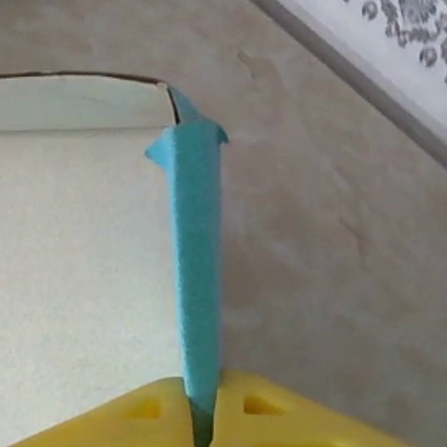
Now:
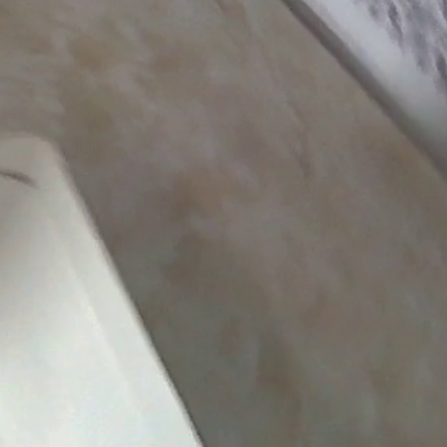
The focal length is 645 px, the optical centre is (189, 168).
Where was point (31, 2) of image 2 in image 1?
[25, 65]
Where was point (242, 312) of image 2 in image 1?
hidden
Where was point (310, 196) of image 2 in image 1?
[371, 275]
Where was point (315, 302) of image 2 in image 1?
[390, 415]
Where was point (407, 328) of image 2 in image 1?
out of view
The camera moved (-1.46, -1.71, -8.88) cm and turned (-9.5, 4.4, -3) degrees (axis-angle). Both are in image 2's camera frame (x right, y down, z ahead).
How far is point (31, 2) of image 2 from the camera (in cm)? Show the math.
Match in image 1: (25, 65)
Lens distortion: small
Without the rotation = (25, 65) rotated by (9.5, -4.4, 3) degrees = (-28, -63)
Parallax in y = -63 − 2 = -65 px
Pixels from centre = -63 − 168 = -231 px
Depth = (focal length × move down − pixels from centre × move ahead) ÷ parallax = (645 × (-1.71) − (-231) × (-8.88)) ÷ (-65) = (-1102.95 − 2051.28) ÷ (-65) = -3154.23 ÷ (-65) = 48.5 cm
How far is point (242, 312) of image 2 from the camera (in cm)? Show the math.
Match in image 1: hidden, so can't triangulate
Depth ≈ 41.0 cm
